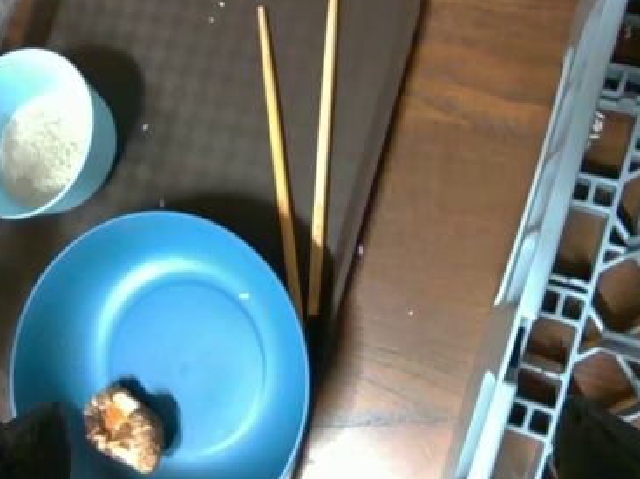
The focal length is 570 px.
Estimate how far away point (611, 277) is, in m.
0.324
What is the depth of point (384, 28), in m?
0.375
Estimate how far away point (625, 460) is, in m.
0.075
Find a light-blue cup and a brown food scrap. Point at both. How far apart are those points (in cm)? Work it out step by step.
Light-blue cup: pixel (30, 74), depth ≈ 41.0 cm
Brown food scrap: pixel (122, 424), depth ≈ 36.9 cm
Gap in the image plane ≈ 25.5 cm
Depth gap = 41.0 - 36.9 = 4.1 cm
Distance = sqrt(gap in the image plane^2 + depth gap^2) = sqrt(25.5^2 + 4.1^2) = 25.8 cm
